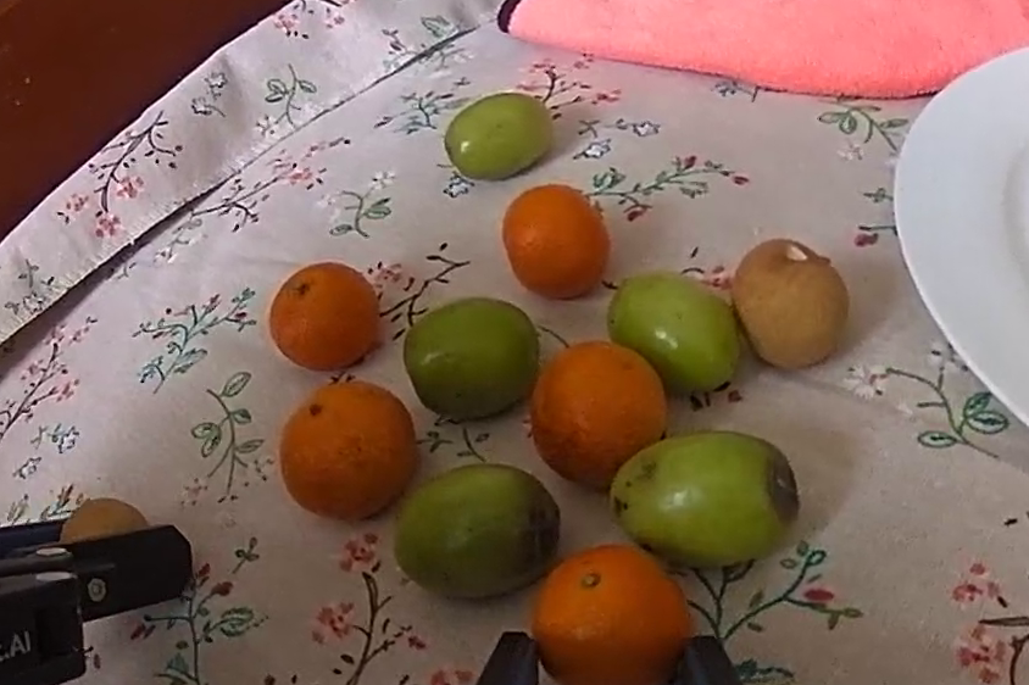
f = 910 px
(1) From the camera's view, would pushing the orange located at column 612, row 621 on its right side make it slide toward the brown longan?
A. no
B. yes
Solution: A
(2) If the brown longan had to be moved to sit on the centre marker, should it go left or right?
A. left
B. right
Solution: A
